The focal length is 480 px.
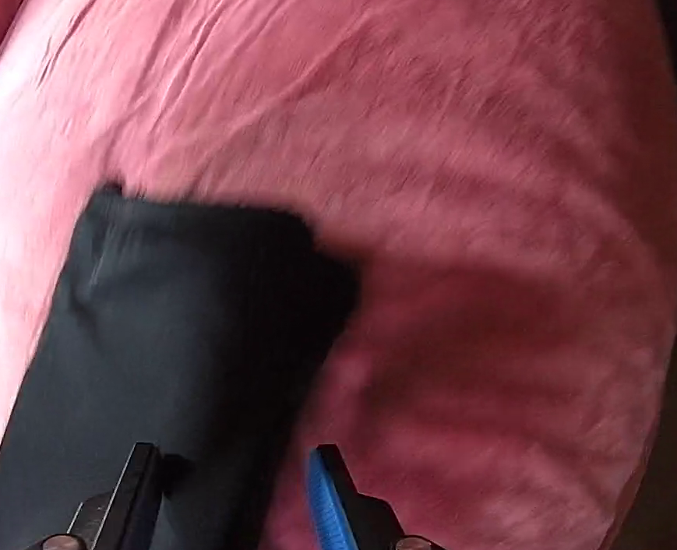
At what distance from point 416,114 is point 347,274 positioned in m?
0.055

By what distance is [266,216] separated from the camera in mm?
155

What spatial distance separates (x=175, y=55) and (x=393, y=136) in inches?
6.58

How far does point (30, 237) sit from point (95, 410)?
178 millimetres

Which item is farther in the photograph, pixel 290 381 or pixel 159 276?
pixel 159 276

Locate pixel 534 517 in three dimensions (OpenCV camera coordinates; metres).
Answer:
(0.046, 0.051, 0.091)

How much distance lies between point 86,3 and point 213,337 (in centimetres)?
45.8

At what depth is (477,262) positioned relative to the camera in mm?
121

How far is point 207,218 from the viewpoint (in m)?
0.167

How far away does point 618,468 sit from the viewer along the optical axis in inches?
3.40

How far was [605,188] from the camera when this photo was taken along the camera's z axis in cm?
10.8

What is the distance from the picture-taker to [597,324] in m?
0.100

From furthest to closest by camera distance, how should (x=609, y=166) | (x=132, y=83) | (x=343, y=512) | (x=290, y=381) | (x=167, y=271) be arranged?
(x=132, y=83) → (x=167, y=271) → (x=290, y=381) → (x=609, y=166) → (x=343, y=512)

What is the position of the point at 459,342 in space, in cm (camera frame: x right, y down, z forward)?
(3.0, 1.6, 11.6)

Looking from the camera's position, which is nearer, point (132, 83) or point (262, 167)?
point (262, 167)

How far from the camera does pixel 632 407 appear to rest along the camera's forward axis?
0.295ft

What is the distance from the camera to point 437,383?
11.6cm

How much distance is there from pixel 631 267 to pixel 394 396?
6.8cm

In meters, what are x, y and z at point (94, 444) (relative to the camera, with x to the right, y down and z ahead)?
(-0.094, 0.066, 0.164)

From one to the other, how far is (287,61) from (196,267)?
9.6 centimetres

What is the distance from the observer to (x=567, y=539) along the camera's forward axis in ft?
0.282

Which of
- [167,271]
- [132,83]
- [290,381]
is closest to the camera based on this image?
[290,381]

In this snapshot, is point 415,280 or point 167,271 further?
point 167,271
